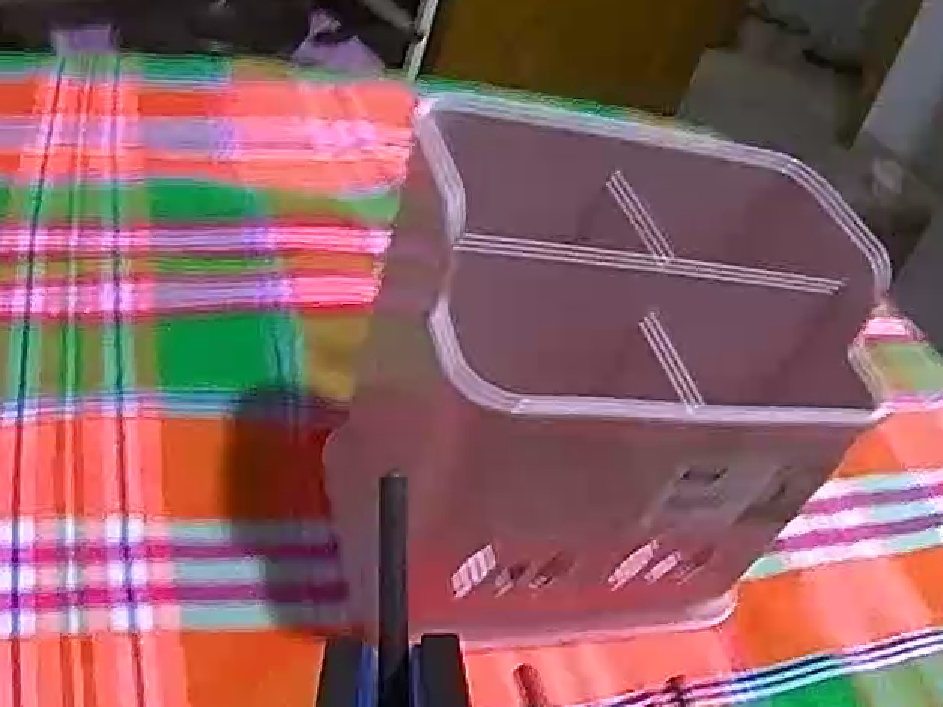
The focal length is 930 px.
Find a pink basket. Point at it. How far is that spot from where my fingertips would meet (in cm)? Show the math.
Where the fingertips would meet: at (396, 663), depth ≈ 13.1 cm
Pink basket: at (614, 370), depth ≈ 28.0 cm
Forward = object depth − fingertip depth = 28.0 − 13.1 = 14.9 cm
Right of the fingertips ≈ 6.7 cm
Down from the fingertips ≈ -5.1 cm
Straight-line distance = √(forward² + right² + down²) = √(14.9² + 6.7² + (-5.1)²) = 17.1 cm
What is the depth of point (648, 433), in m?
0.236
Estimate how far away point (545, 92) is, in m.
1.899
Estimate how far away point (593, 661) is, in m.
0.304
